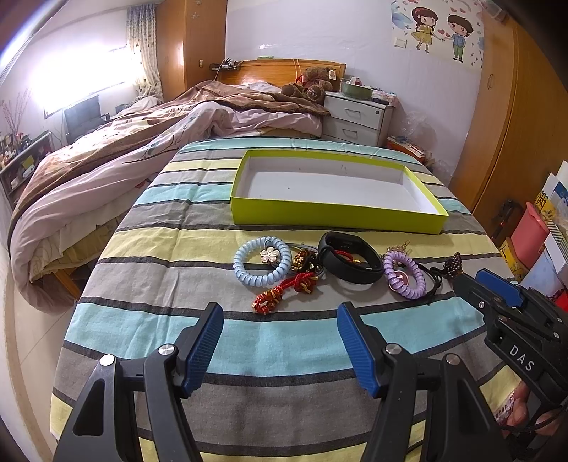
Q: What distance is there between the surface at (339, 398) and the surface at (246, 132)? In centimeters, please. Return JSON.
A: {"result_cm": 101.9}
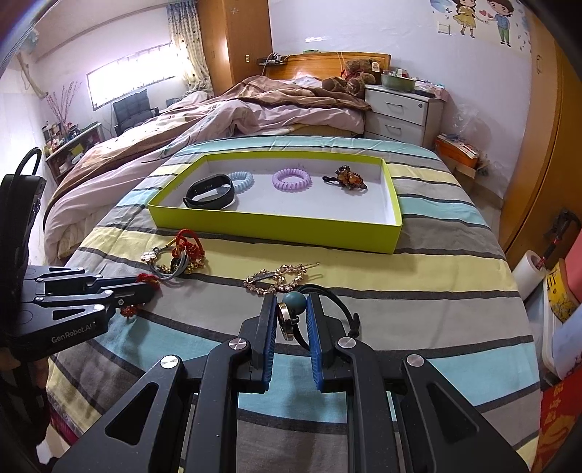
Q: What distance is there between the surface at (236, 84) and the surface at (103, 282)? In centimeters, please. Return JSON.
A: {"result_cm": 253.1}
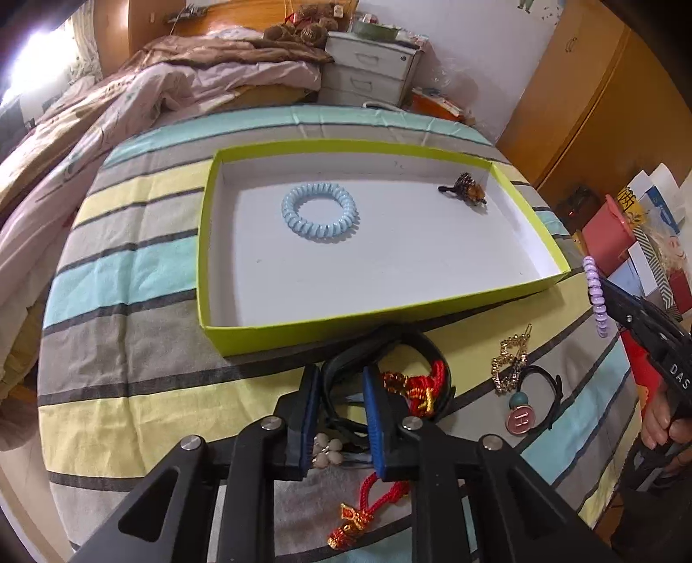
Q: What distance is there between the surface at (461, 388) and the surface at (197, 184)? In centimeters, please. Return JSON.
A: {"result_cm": 25.0}
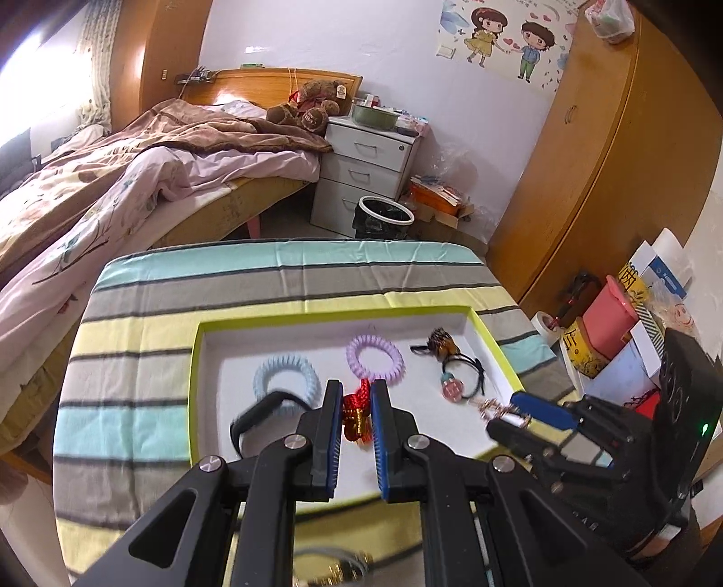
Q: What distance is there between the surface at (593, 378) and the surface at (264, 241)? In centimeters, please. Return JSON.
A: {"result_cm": 111.1}
